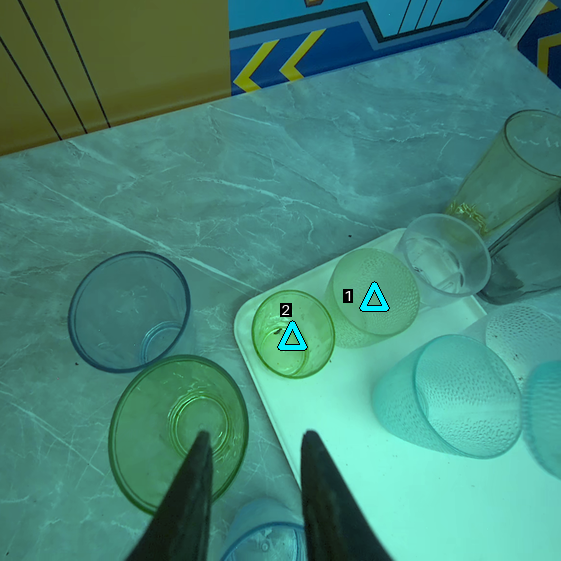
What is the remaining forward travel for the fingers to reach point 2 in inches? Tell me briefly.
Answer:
Point 2 lies ahead of the gripper tips, along the gripper axis, by 8.9in.
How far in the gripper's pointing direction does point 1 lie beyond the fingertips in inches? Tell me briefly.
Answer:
Along the tool axis, point 1 sits beyond the tool tip by 7.1in.
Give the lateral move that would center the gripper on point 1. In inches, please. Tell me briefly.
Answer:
In the left-right direction, point 1 is displaced from the claw by 4.1in to the right.
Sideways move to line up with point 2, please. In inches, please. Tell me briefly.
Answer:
The left/right displacement of point 2 relative to the tool tip is 1.6in to the right.
